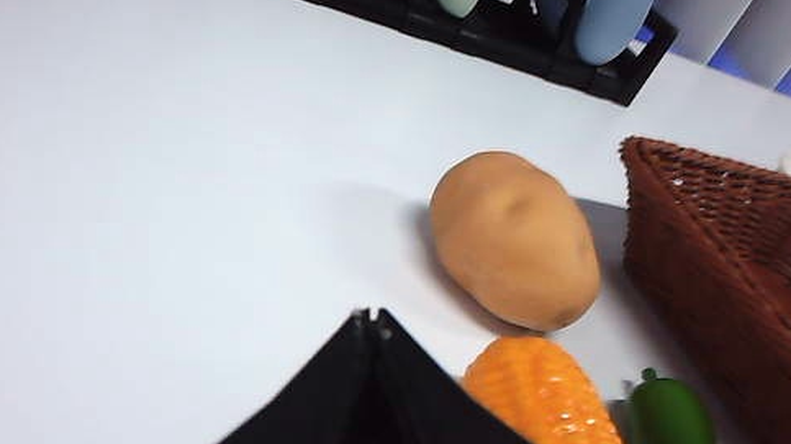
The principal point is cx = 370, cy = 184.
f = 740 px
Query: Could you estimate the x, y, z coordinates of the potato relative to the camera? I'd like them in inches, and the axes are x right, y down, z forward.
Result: (2.3, 0.8, 11.9)
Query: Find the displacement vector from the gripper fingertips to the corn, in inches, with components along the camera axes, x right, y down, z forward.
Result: (1.9, 1.4, 4.2)
